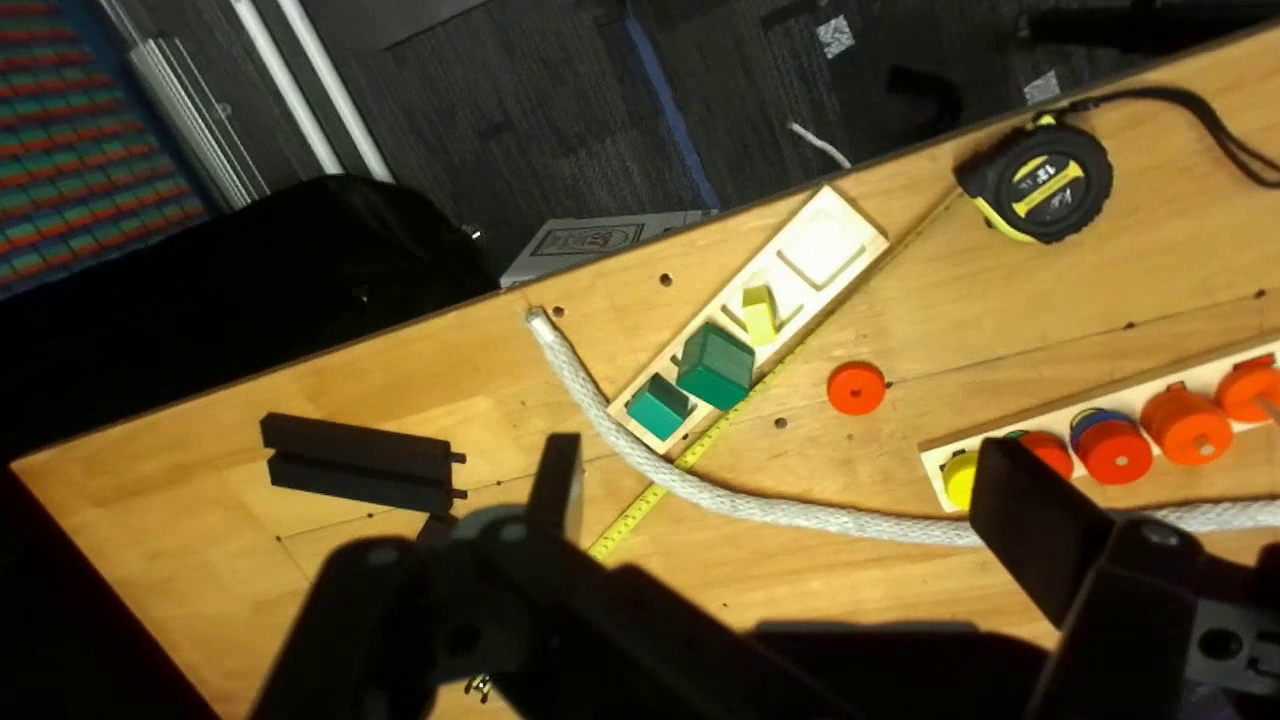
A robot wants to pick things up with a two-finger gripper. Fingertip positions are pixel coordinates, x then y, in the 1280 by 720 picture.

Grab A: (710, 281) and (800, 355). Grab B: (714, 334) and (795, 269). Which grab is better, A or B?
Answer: A

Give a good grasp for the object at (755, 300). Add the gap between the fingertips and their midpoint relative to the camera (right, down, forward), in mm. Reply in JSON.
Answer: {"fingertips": [[720, 308], [797, 326]], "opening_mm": 51, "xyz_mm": [72, -29, 470]}

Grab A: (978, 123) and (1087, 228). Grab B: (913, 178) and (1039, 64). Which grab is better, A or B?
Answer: A

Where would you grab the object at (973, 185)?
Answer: [[977, 229], [1096, 118]]

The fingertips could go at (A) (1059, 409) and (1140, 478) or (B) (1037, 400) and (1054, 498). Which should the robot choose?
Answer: A

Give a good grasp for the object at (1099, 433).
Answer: [[1086, 390], [1097, 492]]

